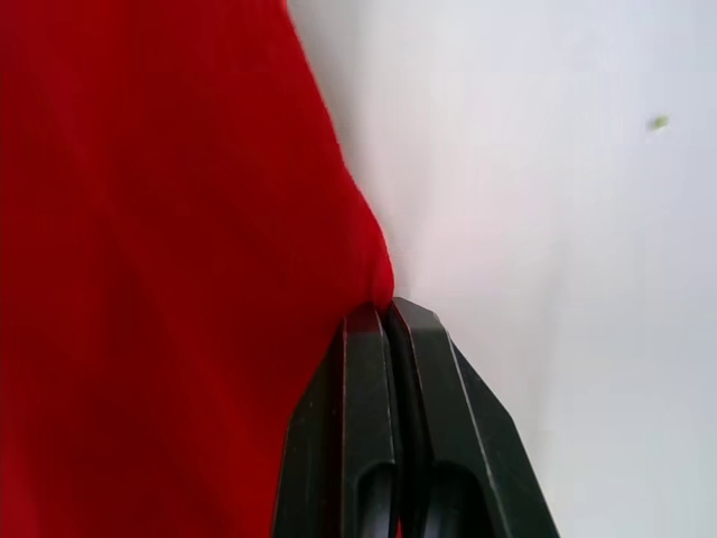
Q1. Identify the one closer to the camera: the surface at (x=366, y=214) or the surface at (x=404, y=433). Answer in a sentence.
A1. Between the surface at (x=366, y=214) and the surface at (x=404, y=433), the one closer to the camera is the surface at (x=404, y=433).

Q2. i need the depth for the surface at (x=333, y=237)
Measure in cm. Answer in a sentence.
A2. Looking through the camera, the surface at (x=333, y=237) is about 8.9 centimetres away.

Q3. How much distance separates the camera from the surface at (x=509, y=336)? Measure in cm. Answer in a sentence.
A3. The camera is separated from the surface at (x=509, y=336) by 9.9 centimetres.

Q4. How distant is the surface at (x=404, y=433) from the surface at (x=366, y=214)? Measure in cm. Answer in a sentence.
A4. A string stretched from the surface at (x=366, y=214) to the surface at (x=404, y=433) would measure 4.6 centimetres.

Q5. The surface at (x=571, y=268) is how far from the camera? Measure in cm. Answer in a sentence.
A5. The distance between the lens and the surface at (x=571, y=268) is 9.8 centimetres.

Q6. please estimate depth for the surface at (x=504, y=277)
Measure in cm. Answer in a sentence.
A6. The z-distance from the camera to the surface at (x=504, y=277) is 9.7 centimetres.

